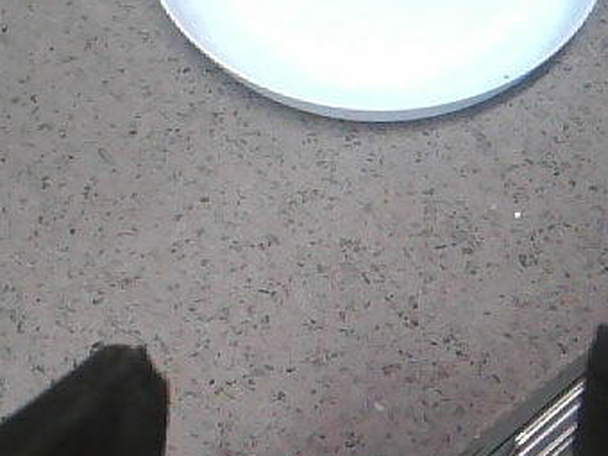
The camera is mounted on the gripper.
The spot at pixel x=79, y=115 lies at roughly 33 centimetres from the camera.
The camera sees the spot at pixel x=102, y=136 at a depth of 33 centimetres.
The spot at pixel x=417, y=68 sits 33 centimetres from the camera.
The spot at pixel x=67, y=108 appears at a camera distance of 33 centimetres.
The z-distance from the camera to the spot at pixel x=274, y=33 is 34 centimetres.
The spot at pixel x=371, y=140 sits 32 centimetres from the camera.
